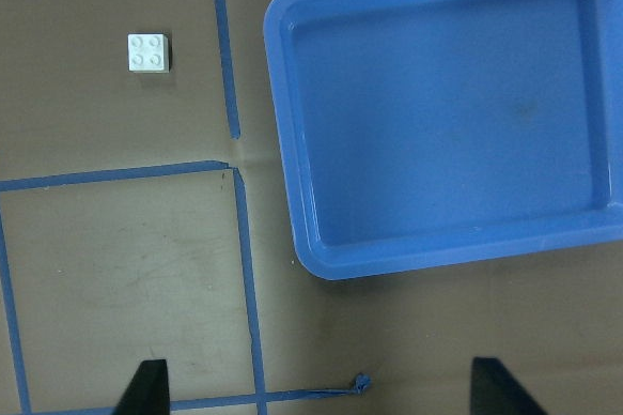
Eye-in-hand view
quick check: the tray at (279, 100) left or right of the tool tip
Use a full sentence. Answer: To line up with the tray at (279, 100), the gripper must shift left.
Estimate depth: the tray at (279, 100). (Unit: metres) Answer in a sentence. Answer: The distance between the camera and the tray at (279, 100) comes out to 0.442 m.
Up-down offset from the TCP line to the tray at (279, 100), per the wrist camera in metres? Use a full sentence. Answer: On the wrist cam picture, the tray at (279, 100) is away from where the fingers aim, vertically, by 0.101 m up.
